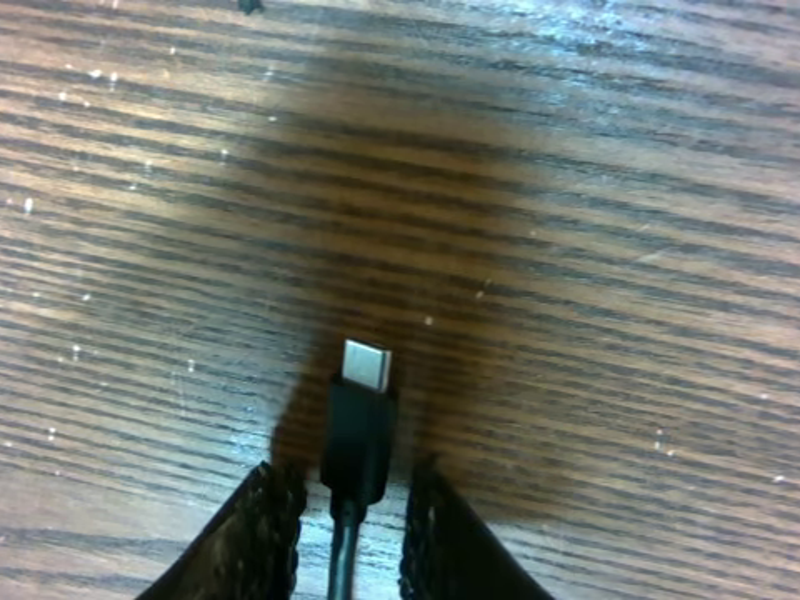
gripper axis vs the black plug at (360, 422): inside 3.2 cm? yes
